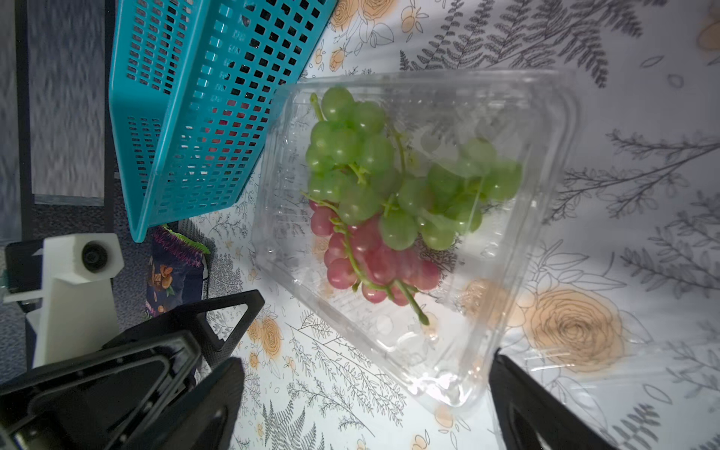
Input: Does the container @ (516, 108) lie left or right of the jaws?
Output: To bring the tool in line with the container @ (516, 108), nudge it right.
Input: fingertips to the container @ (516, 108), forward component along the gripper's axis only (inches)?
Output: In the gripper's forward direction, the gap from the tips to the container @ (516, 108) measures 3.7 in.
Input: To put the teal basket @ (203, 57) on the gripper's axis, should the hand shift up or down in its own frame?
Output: For pointing at the teal basket @ (203, 57), the required vertical shift in the gripper frame is up.
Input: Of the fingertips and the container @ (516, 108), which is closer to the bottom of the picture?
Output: The fingertips are closer to the bottom edge than the container @ (516, 108).
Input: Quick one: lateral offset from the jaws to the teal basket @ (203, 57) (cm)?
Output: The horizontal offset in the image from the tool tip to the teal basket @ (203, 57) is 12.0 cm left.
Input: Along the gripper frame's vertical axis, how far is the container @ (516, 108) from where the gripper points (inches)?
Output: The TCP, moving up or down in the gripper frame to center on the container @ (516, 108), needs to go 3.1 in up.
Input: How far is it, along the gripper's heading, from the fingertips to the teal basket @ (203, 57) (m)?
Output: The along-axis distance from the fingertips to the teal basket @ (203, 57) works out to 0.156 m.
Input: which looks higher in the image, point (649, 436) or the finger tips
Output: In the image, the finger tips appear higher than point (649, 436).
